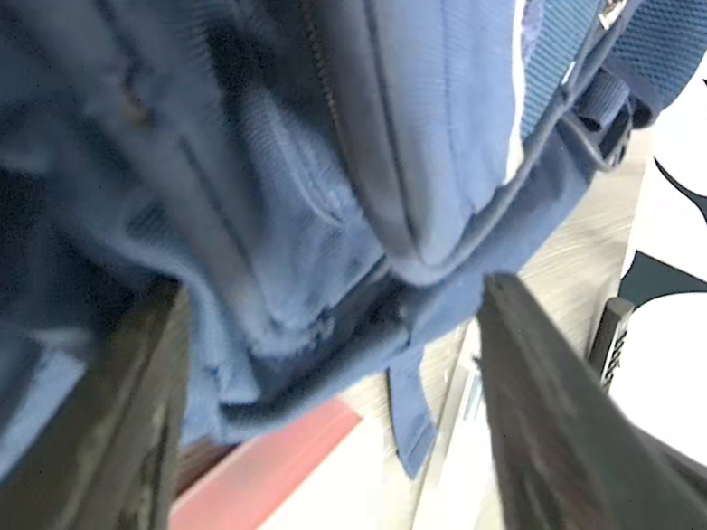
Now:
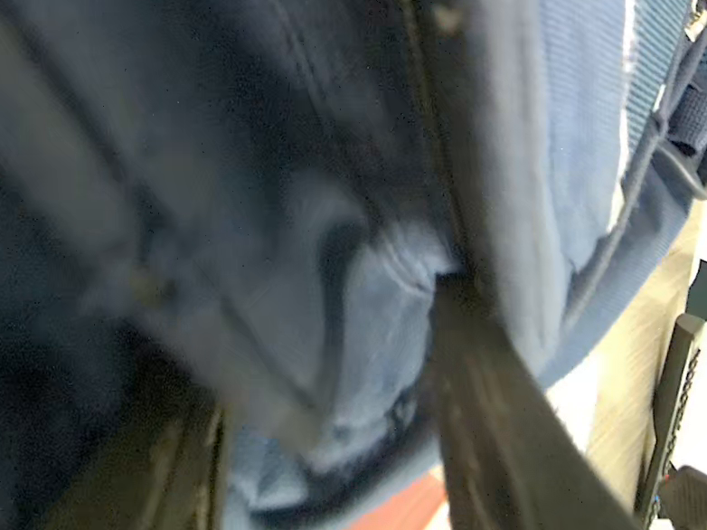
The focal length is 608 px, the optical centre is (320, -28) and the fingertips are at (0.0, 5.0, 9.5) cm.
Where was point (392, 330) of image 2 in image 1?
[313, 252]
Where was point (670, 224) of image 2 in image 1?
[571, 191]
